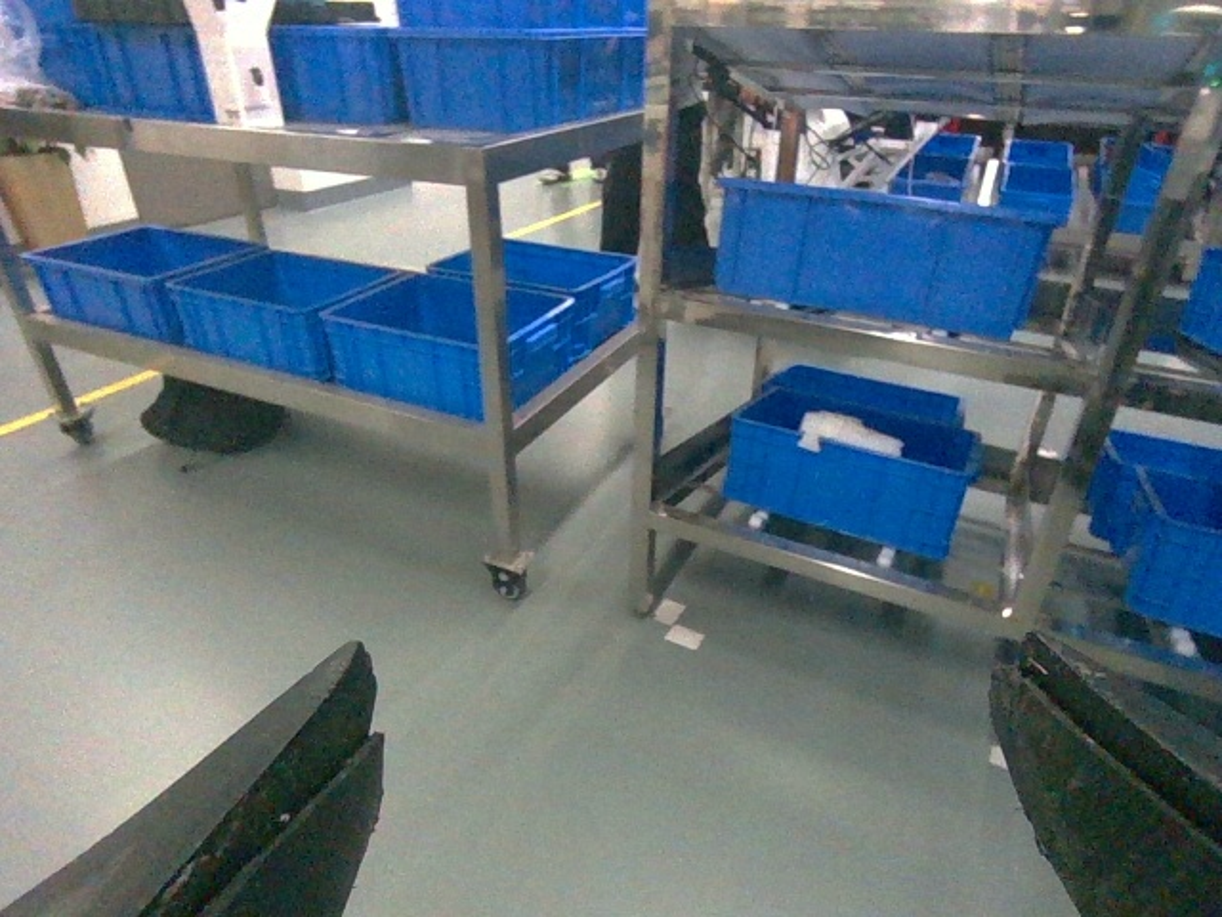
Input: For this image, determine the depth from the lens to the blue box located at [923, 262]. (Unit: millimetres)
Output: ~1098 millimetres.
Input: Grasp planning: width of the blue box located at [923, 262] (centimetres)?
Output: ~16.8 centimetres.
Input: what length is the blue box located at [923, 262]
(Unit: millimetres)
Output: ~449 millimetres.
